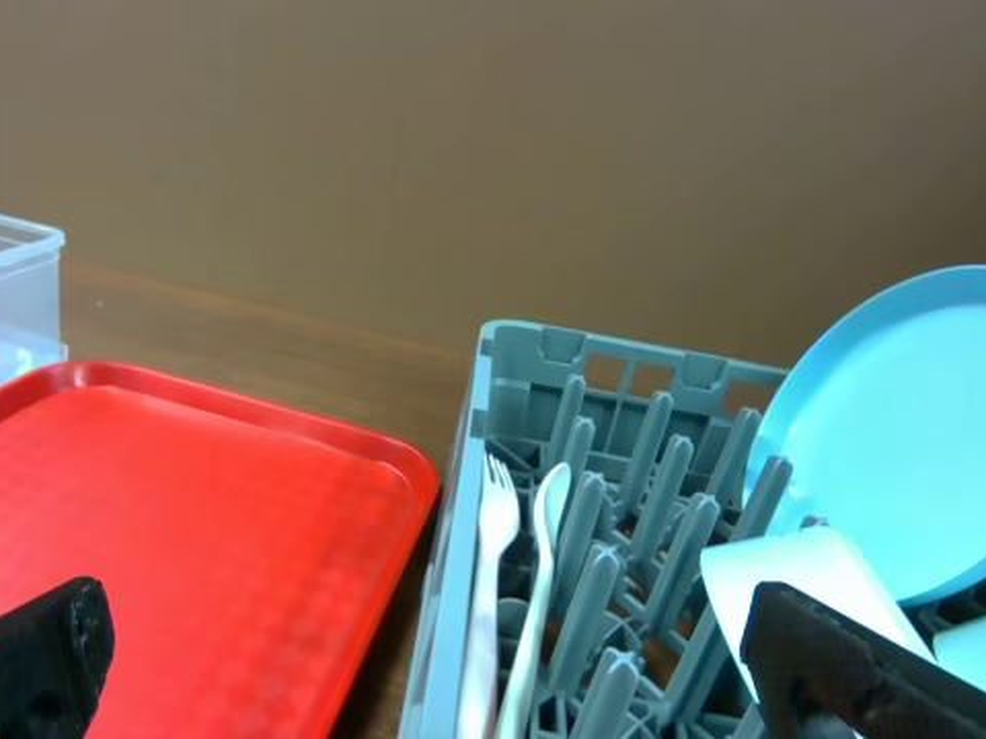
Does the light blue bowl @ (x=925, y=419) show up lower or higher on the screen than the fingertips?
higher
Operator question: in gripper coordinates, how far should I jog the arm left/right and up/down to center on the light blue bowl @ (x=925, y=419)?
250 millimetres right / 92 millimetres down
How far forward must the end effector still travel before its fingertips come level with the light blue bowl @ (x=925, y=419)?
224 millimetres
